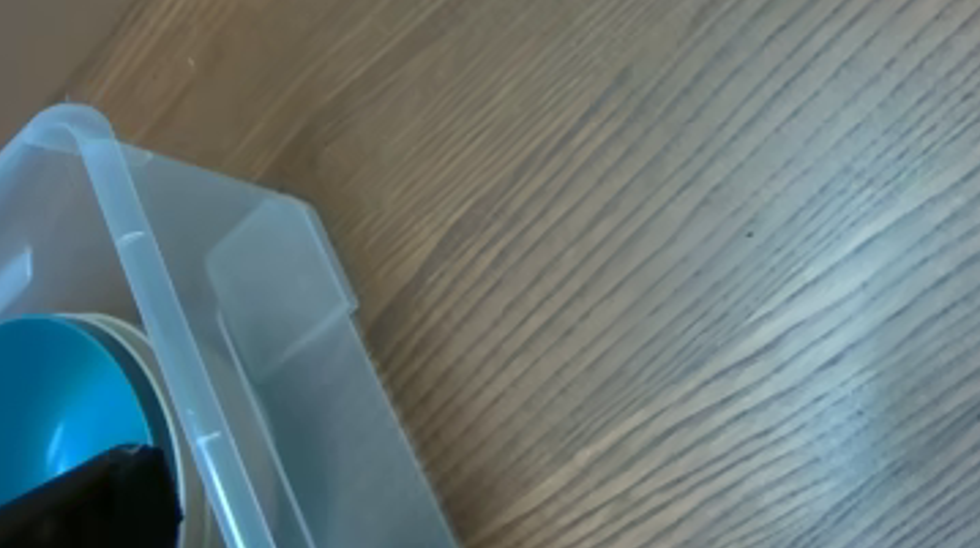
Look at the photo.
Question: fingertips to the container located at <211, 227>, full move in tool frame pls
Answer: 17.4 cm to the left / 12.2 cm down / 29.1 cm forward

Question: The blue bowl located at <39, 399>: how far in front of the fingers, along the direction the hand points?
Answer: 27.3 cm

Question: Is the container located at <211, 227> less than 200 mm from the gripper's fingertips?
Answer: Nope

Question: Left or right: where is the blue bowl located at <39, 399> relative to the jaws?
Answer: Left

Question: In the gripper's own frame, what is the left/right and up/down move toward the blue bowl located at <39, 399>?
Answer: 26.8 cm to the left / 20.9 cm down

